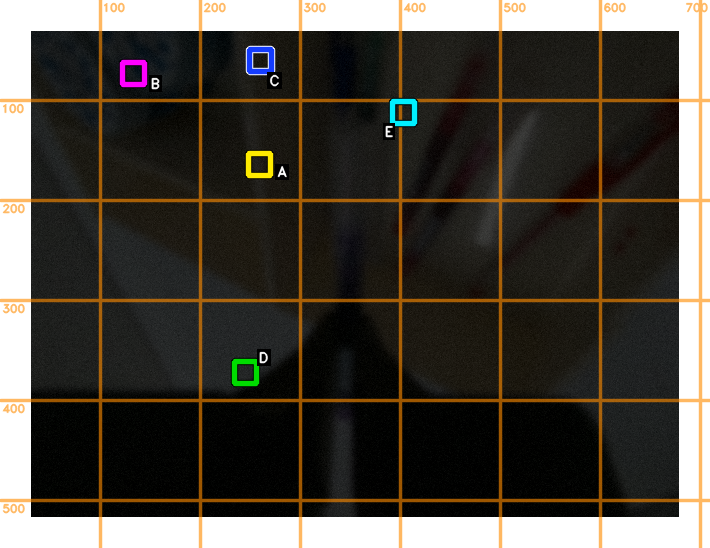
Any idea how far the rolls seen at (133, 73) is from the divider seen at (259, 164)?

0.072 metres

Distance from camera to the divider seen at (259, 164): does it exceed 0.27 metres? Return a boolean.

false

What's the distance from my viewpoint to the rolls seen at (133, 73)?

0.182 metres

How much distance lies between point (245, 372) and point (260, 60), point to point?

0.504 metres

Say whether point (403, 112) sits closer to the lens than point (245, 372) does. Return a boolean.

true

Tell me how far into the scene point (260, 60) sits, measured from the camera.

0.158 metres

